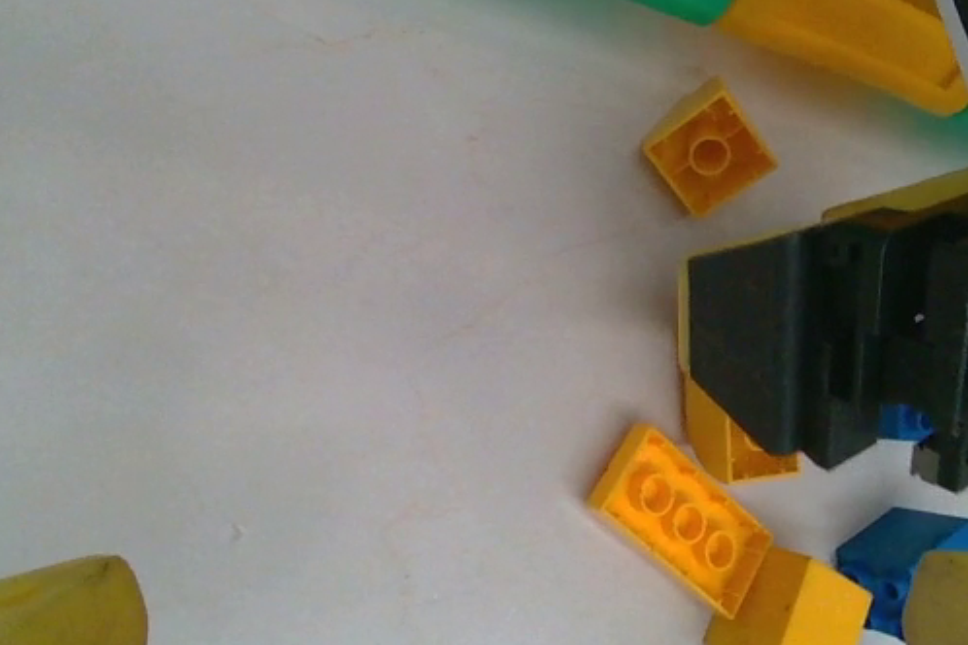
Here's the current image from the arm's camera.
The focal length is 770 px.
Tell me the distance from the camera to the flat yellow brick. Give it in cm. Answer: 24.2
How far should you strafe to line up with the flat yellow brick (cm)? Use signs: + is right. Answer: 5.1
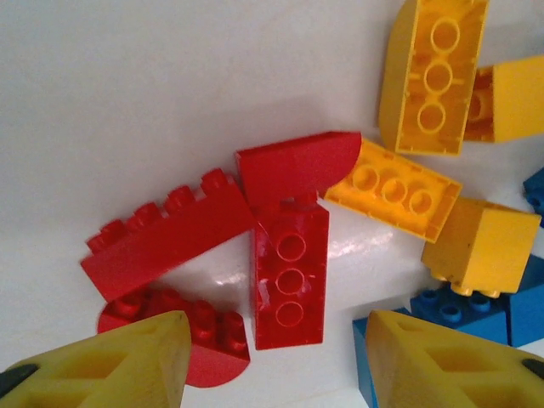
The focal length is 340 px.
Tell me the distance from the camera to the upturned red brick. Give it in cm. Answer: 14.7
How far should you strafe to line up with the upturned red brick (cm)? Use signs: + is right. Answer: 0.6
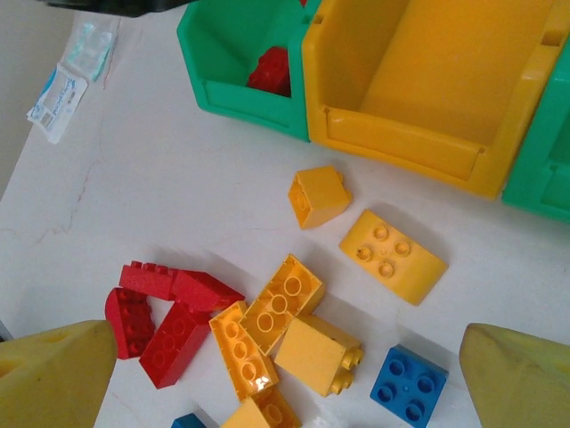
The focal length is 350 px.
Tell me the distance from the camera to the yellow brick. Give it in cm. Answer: 21.0
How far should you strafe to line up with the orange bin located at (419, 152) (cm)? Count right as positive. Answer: 7.3
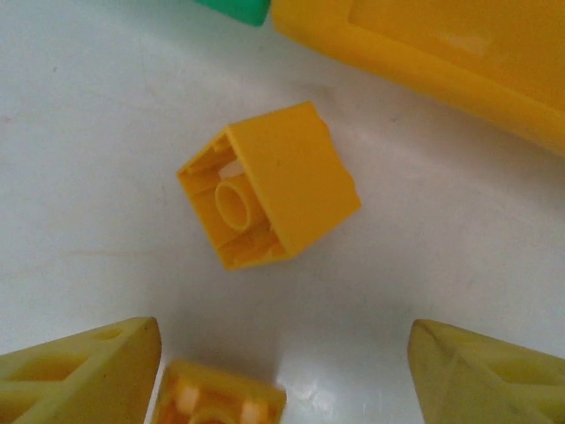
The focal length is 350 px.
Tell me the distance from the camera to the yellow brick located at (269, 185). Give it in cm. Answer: 7.5
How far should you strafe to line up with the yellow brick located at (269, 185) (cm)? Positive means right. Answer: -0.4
